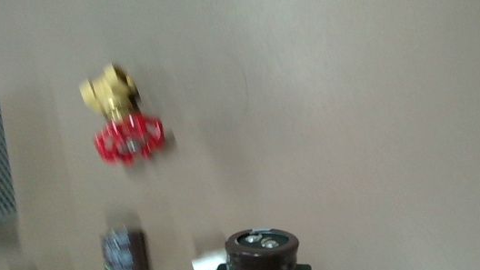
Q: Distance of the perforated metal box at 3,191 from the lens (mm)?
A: Roughly 300 mm.
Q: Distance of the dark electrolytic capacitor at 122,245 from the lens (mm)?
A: Roughly 272 mm.
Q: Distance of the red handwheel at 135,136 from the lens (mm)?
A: Roughly 255 mm.
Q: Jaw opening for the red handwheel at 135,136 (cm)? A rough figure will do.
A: About 5 cm, judging by the image.
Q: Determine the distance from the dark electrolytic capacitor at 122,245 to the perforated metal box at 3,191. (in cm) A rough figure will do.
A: That's roughly 13 cm.
